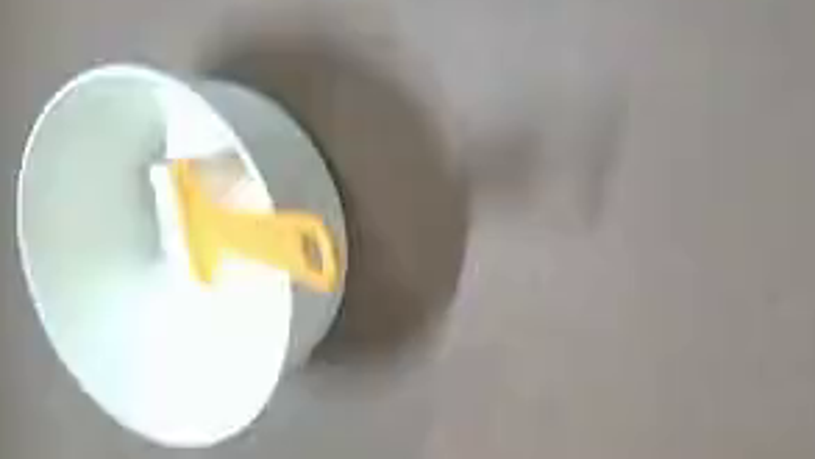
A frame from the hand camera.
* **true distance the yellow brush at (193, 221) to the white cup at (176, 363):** 5 centimetres
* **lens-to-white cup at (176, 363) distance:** 36 centimetres
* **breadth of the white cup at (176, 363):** 11 centimetres
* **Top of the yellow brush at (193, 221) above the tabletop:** 7 centimetres
